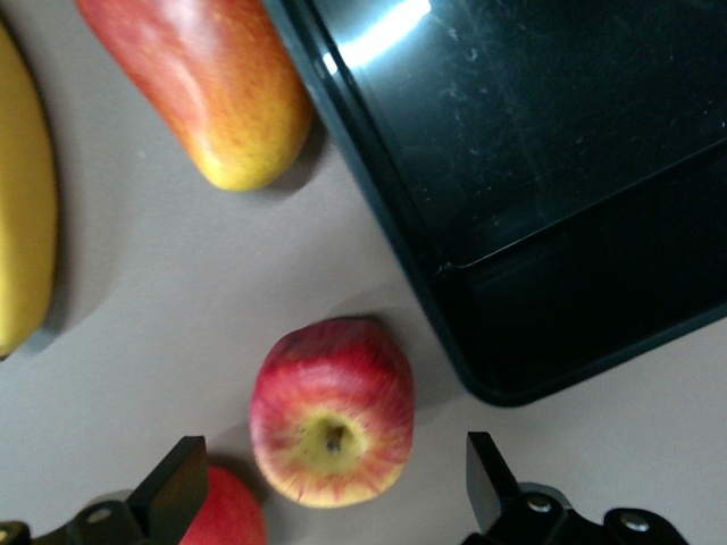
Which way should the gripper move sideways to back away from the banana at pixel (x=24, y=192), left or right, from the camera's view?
right
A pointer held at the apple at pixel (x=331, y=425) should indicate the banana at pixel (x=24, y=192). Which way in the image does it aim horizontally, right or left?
left
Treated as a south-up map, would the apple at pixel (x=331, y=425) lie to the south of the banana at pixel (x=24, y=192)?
no
